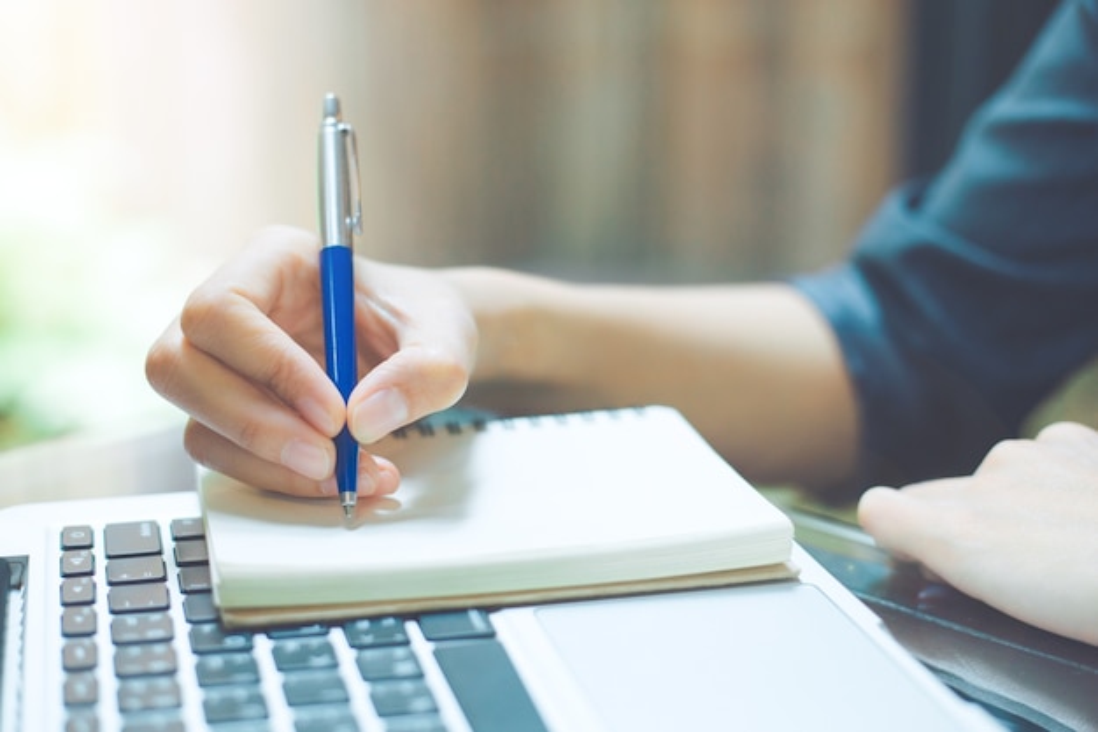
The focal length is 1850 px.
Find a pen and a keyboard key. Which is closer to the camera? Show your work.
Pen: pixel (339, 278), depth: about 57.2 cm
Keyboard key: pixel (456, 625), depth: about 47.7 cm
Depths: 47.7 < 57.2
Closer: keyboard key
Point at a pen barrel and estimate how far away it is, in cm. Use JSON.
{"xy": [341, 346], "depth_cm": 55.5}
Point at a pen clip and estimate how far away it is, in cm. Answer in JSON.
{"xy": [353, 174], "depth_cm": 60.0}
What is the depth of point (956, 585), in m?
0.53
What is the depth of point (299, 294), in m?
0.61
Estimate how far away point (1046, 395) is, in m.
0.84
